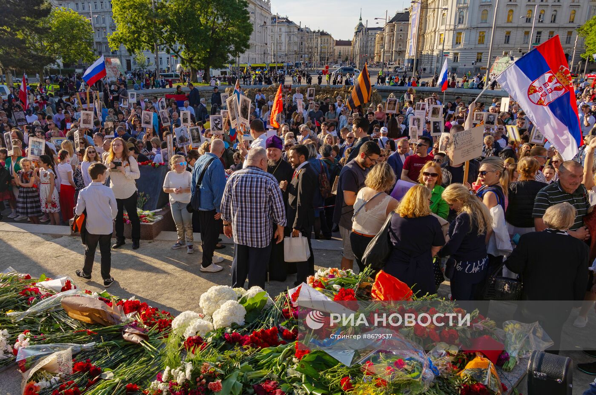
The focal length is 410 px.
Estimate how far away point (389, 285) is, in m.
3.30
